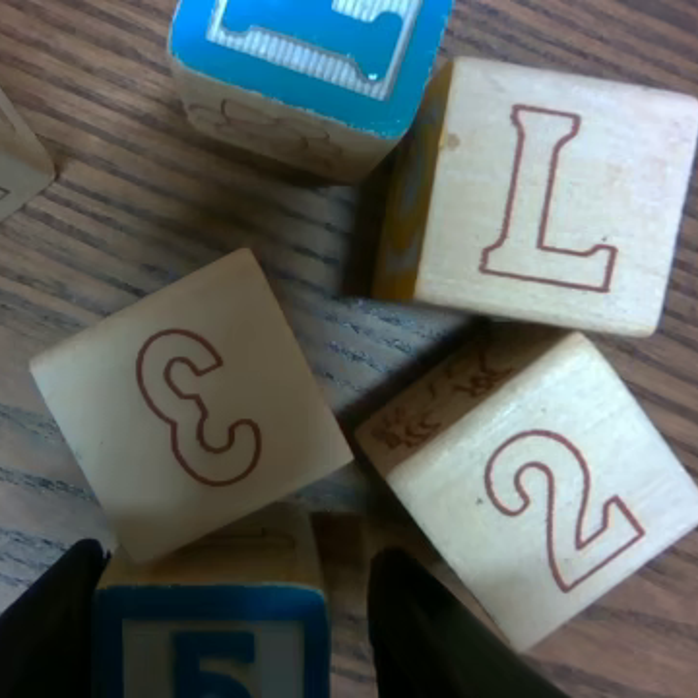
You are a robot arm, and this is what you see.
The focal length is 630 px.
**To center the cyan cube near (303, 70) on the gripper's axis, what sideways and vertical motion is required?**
0.006 m to the right, 0.070 m up

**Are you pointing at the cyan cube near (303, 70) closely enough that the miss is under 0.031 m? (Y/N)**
N

